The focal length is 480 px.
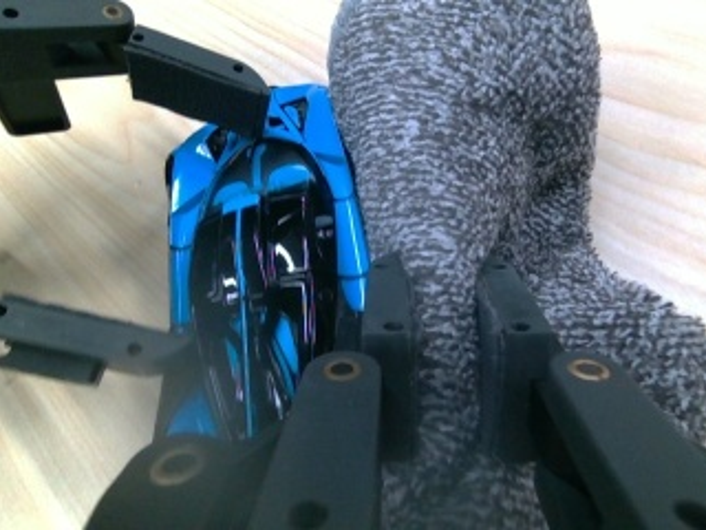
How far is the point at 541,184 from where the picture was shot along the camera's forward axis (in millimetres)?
101

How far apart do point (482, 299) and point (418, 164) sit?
0.03 meters

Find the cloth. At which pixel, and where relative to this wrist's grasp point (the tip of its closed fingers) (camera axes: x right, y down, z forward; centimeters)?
(457,166), offset (0.0, -2.4, -2.8)

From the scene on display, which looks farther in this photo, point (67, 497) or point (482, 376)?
point (67, 497)

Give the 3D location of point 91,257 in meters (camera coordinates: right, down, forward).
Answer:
(-0.103, -0.003, 0.199)

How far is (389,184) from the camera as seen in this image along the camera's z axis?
88 millimetres

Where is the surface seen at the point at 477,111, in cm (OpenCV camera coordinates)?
(2.3, -2.8, 8.6)

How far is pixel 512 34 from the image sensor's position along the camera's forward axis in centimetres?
8.8

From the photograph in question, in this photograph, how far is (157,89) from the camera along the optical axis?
14.9 cm

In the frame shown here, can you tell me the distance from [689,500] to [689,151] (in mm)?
128

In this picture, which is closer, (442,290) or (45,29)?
(442,290)

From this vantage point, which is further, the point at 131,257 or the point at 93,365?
the point at 131,257

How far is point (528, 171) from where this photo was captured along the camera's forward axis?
0.316 ft

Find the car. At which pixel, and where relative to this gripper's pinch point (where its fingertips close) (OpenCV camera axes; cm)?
(259, 255), offset (-4.3, -0.9, 1.8)

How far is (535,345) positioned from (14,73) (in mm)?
153

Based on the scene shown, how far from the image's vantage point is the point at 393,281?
7.8 centimetres

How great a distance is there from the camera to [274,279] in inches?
4.92

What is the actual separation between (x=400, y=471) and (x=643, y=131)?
0.424ft

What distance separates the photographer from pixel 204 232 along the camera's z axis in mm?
144
